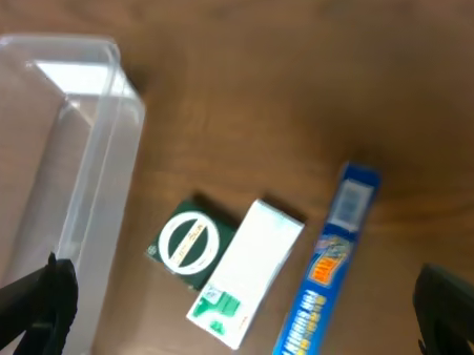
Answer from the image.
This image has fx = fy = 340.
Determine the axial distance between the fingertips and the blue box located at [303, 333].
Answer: 77 millimetres.
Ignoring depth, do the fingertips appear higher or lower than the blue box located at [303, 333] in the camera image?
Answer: Higher.
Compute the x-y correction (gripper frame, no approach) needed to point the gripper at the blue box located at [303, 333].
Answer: Right: 36 millimetres / down: 112 millimetres.
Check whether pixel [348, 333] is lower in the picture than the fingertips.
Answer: Yes.
